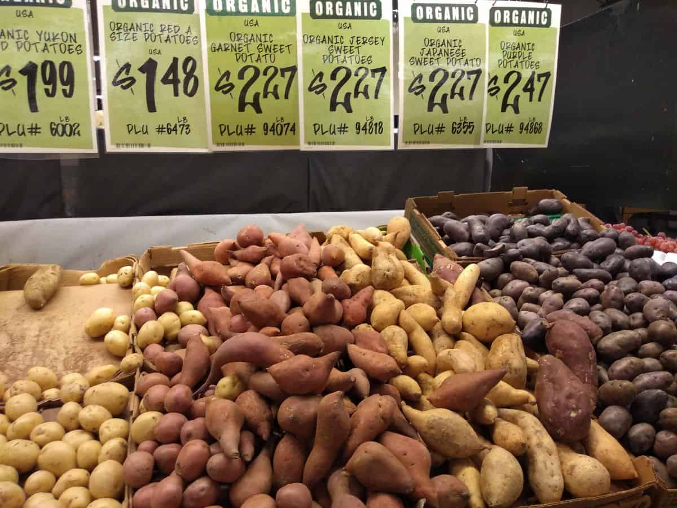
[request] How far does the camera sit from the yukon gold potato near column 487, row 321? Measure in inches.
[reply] 47.1 inches
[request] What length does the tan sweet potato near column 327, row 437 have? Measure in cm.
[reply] 13.9 centimeters
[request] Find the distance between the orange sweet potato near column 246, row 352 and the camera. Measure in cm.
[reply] 102.7 centimeters
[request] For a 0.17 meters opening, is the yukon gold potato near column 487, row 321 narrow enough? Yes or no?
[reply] yes
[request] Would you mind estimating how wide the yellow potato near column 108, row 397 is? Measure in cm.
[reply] 5.4 centimeters
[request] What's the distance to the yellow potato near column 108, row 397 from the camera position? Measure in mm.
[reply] 1131 millimeters
